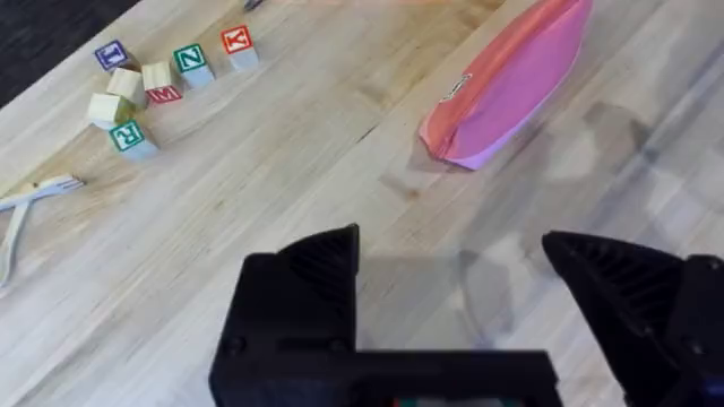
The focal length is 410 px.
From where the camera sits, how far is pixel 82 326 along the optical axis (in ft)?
1.337

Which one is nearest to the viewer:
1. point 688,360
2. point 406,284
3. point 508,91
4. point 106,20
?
point 688,360

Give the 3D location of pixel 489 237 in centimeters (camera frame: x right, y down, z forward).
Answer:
(13.5, 3.1, 42.8)

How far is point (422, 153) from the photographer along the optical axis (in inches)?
17.70

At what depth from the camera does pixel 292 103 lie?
0.464 metres

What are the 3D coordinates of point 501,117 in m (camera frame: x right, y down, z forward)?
(0.137, -0.087, 0.395)

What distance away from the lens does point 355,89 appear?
0.468 m

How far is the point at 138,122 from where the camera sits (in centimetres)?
45.9

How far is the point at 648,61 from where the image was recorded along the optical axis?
0.480m

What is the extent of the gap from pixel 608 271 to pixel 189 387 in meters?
0.375

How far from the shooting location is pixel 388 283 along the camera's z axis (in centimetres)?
41.6

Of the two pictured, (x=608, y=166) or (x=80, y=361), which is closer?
(x=80, y=361)

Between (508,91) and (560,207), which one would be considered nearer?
(508,91)

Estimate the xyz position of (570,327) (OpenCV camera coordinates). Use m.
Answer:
(0.209, 0.118, 0.407)

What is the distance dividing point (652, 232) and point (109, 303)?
0.561 meters

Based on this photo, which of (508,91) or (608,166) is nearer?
(508,91)

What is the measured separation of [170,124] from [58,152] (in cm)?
12.4

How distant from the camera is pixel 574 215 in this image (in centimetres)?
43.4

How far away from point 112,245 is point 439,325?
34.4cm

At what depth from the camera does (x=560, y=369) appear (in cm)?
39.7

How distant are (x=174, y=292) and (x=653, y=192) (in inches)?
20.12

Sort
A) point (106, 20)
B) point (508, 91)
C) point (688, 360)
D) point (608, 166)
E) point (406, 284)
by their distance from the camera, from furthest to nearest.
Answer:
point (106, 20), point (608, 166), point (406, 284), point (508, 91), point (688, 360)

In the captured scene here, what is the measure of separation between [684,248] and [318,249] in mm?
441
